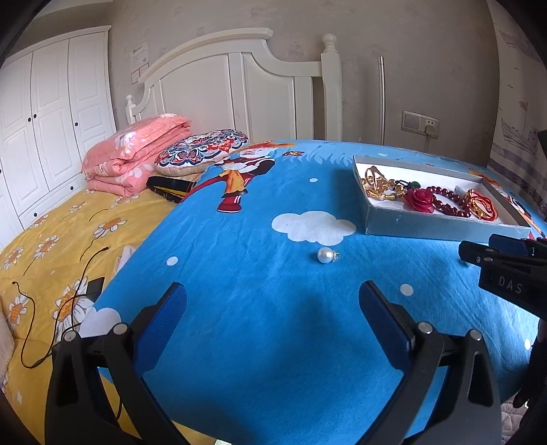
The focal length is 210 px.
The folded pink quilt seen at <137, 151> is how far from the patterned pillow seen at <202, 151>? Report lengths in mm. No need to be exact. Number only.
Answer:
423
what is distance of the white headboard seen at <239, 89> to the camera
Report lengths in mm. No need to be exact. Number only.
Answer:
861
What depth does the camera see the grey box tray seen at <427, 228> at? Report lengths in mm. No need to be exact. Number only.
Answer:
179
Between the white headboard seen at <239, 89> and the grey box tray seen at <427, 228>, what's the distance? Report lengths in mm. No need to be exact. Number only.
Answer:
1002
